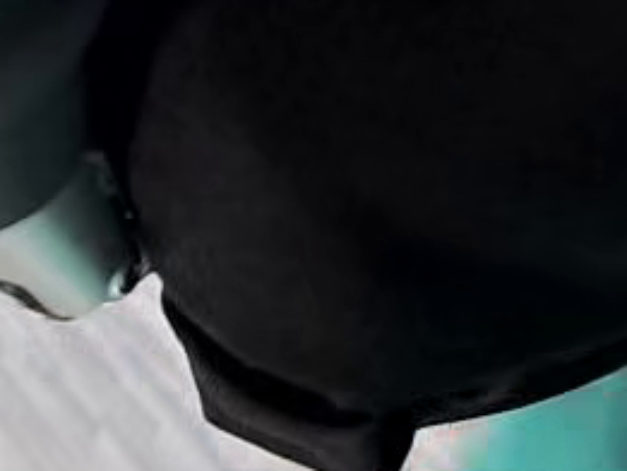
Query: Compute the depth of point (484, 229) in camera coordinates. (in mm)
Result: 82 millimetres.
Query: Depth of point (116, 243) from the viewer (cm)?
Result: 8.6 centimetres.
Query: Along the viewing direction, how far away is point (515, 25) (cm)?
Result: 7.7 centimetres.
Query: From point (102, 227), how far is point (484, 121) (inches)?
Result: 1.7 inches.
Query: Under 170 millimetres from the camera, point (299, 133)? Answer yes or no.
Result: Yes.
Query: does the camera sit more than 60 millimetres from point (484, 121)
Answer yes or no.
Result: Yes.
